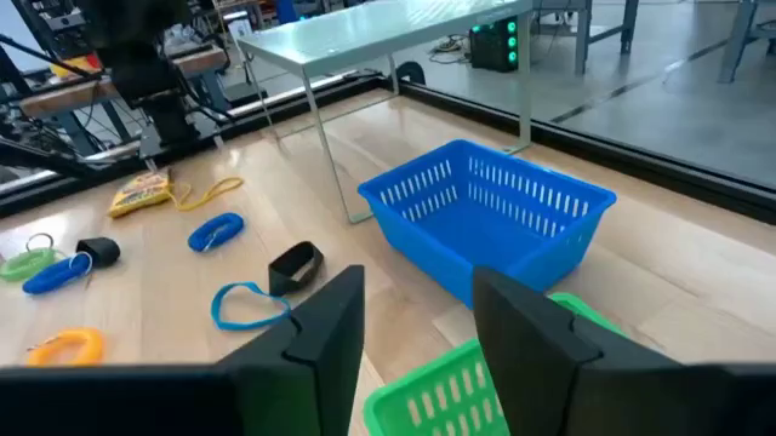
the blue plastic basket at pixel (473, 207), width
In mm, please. 169
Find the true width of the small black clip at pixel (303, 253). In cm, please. 4.7
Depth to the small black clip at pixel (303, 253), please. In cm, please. 33.2
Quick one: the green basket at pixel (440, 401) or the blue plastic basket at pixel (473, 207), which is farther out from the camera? blue plastic basket
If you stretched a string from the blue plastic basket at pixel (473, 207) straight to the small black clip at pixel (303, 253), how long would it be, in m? 0.156
